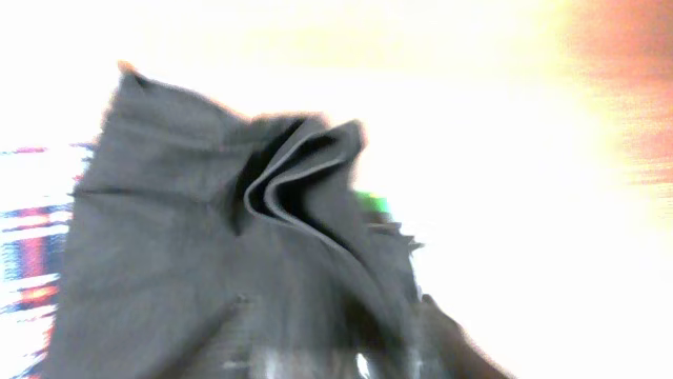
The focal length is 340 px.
Input: Left/right offset of the plaid garment located at <31, 242> with respect to the end effector? I need it in cm. Format: JSON Use signs: + is right.
Output: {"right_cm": -20.8}
Input: Along the approach vector, what's the offset from the TCP to the black garment located at <190, 242>? I need it in cm. Format: JSON
Output: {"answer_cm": 13.9}
Input: teleop check: sideways distance from claw to the black garment located at <190, 242>? I need it in cm. Format: JSON Positive means right.
Output: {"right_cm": -10.9}
Input: How far from the camera would you say the plaid garment located at <31, 242> is? I need it in cm. Format: JSON
Output: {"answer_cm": 23.0}
